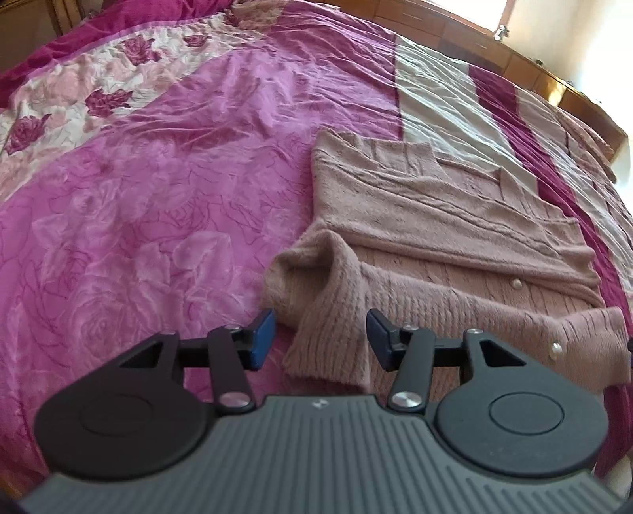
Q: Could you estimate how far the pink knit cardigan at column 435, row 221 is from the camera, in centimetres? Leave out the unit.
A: 28.9
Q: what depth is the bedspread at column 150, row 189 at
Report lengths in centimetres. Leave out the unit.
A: 25.3
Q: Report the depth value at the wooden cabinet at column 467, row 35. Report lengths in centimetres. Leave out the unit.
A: 168.8
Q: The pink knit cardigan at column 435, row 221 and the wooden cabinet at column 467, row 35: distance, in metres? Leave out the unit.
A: 2.390
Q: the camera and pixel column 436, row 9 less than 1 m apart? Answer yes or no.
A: No.
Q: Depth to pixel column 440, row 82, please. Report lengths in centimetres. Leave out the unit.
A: 68.8
